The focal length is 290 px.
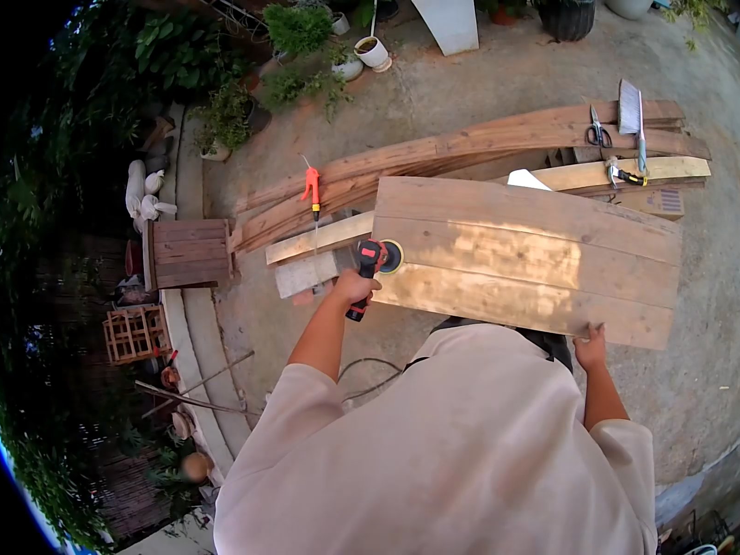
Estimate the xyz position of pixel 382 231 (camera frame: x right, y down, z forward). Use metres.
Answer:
(0.034, -0.129, 0.803)

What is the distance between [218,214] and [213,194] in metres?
0.207

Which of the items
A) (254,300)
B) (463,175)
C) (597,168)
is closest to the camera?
(597,168)

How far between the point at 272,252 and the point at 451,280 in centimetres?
82.7

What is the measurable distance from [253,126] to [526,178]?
2041 millimetres

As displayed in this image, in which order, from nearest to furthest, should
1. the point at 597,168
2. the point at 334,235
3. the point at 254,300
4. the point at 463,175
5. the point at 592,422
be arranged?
the point at 592,422 < the point at 597,168 < the point at 334,235 < the point at 463,175 < the point at 254,300

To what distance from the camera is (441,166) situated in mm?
828

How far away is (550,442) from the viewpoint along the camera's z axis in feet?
0.697

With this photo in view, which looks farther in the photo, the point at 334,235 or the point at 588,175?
the point at 334,235

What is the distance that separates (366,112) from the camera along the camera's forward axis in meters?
1.558

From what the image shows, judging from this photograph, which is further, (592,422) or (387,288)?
(387,288)

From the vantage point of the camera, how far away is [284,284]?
1273 mm

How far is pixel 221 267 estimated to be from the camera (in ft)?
7.331

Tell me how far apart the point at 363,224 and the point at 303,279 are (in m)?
0.395

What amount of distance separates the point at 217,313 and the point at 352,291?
7.718ft

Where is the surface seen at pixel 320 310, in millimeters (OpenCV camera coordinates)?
(-94, 62, 533)

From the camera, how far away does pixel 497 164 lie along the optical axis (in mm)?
1303

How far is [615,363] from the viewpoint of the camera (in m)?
0.928

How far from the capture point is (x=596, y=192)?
671 millimetres

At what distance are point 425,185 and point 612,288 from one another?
0.575m

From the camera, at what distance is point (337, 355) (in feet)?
1.658

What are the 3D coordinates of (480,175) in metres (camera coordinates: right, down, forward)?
(0.569, -0.546, 1.354)

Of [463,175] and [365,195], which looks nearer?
[365,195]
